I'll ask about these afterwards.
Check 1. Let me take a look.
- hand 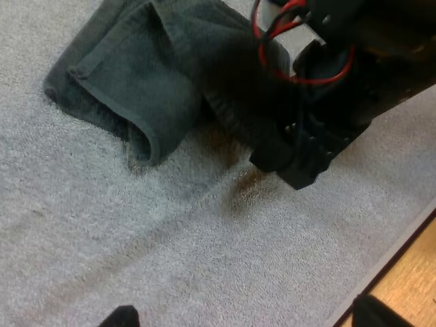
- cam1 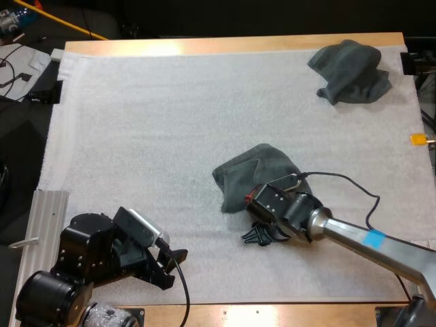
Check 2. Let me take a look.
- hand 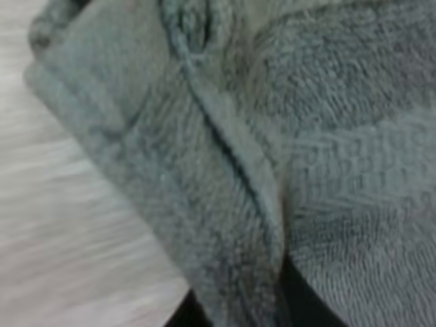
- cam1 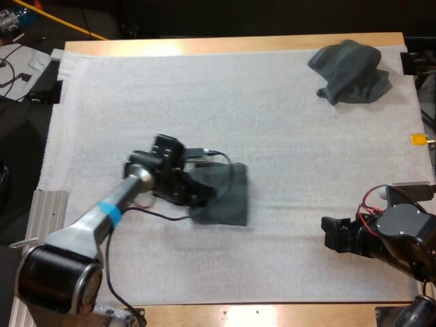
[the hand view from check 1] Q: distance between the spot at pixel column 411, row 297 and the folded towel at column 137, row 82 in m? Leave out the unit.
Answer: 0.293
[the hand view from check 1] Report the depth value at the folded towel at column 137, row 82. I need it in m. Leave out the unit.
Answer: 0.333
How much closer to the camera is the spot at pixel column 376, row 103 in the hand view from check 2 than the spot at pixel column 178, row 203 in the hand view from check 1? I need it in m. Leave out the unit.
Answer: 0.194
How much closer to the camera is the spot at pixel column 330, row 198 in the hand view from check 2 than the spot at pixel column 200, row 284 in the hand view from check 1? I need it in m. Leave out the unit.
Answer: 0.174
